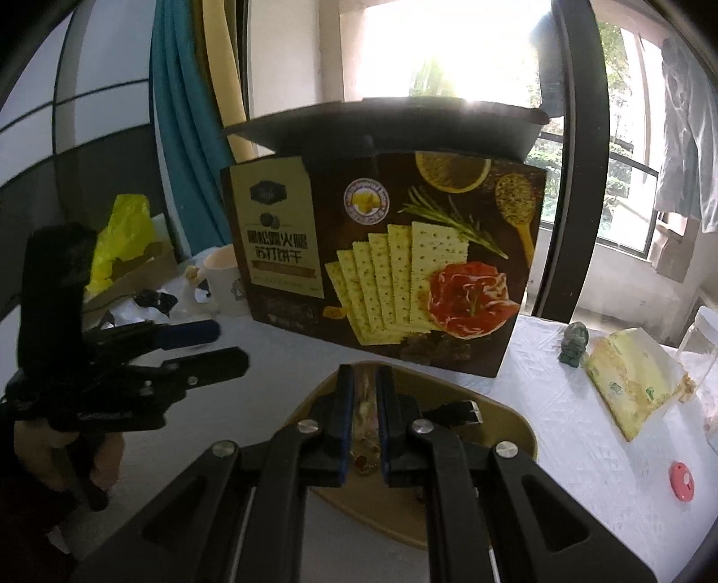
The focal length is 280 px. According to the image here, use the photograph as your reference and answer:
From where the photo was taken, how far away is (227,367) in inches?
5.79

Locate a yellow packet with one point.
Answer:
(637, 380)

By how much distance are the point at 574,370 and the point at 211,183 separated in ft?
2.25

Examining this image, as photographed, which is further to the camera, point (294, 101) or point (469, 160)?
point (294, 101)

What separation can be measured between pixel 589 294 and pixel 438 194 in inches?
73.61

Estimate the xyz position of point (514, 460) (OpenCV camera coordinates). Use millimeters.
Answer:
(44, 46, 60)

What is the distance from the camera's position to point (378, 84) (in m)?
1.59

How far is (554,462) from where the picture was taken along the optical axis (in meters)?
0.17

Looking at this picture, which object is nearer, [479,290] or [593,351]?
[479,290]

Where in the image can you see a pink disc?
(681,480)

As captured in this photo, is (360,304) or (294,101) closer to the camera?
(360,304)

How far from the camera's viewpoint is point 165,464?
0.17 metres

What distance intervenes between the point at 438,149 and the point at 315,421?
0.656 ft

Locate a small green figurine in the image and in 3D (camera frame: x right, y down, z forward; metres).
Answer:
[573, 343], at (0.245, 0.050, 0.248)

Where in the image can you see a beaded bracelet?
(364,410)

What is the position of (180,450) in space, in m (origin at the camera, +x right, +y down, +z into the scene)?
(-0.176, 0.145, 0.191)

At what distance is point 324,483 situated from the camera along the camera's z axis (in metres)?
0.07

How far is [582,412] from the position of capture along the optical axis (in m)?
0.20

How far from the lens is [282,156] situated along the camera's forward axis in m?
0.22

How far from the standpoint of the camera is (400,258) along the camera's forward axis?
23.3 centimetres

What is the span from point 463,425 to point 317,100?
6.782 ft
